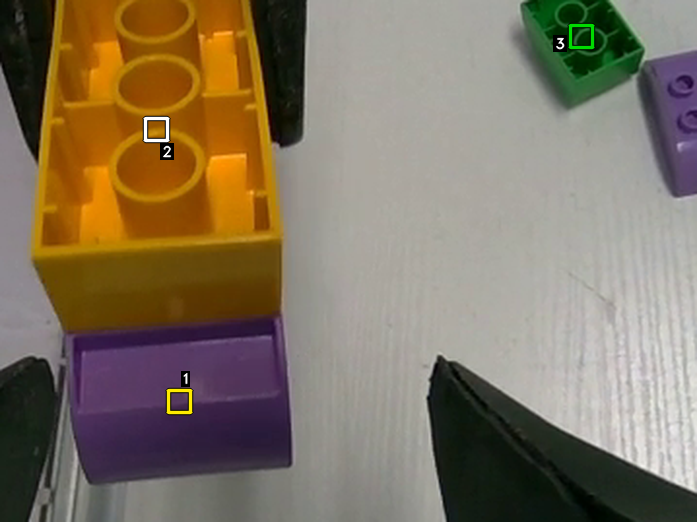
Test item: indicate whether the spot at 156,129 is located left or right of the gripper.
Left

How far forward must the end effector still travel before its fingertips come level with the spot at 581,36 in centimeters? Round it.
21cm

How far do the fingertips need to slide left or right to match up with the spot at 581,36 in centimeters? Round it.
Right 14cm

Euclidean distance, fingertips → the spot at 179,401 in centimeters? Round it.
4cm

